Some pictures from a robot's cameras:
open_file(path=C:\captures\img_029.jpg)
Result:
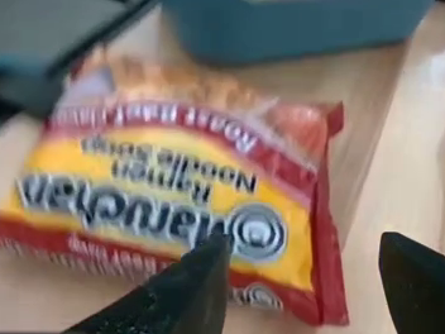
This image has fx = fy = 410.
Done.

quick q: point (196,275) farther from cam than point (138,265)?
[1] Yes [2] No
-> 2
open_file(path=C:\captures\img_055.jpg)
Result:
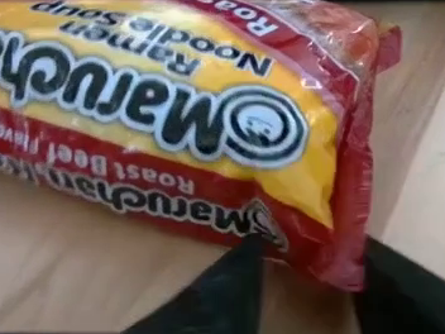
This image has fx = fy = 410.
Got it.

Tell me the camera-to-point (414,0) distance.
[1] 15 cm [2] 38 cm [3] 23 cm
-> 3
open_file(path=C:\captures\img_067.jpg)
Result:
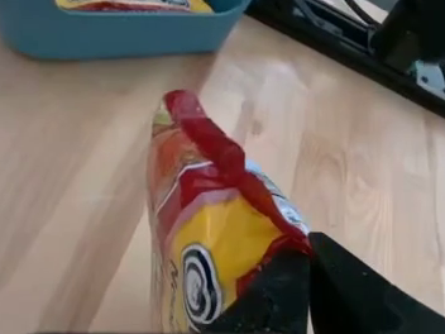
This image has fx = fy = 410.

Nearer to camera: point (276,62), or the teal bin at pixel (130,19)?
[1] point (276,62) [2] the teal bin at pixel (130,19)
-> 2
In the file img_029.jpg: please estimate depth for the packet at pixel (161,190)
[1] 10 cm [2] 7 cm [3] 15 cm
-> 3
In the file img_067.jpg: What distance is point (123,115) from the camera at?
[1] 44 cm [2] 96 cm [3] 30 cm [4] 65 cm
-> 3
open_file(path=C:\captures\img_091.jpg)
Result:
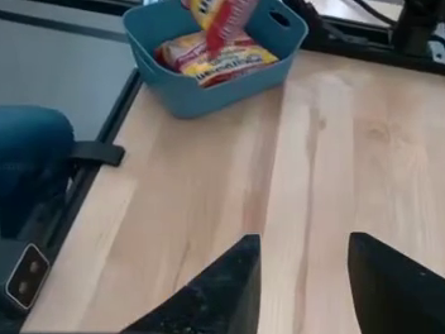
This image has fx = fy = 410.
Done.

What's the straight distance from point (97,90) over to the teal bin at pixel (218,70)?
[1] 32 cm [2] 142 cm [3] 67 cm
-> 2
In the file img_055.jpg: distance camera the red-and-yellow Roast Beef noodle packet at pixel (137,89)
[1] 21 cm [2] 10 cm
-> 2
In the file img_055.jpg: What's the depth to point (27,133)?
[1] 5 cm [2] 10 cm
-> 2
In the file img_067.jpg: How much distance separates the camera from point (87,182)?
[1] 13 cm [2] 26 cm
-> 2
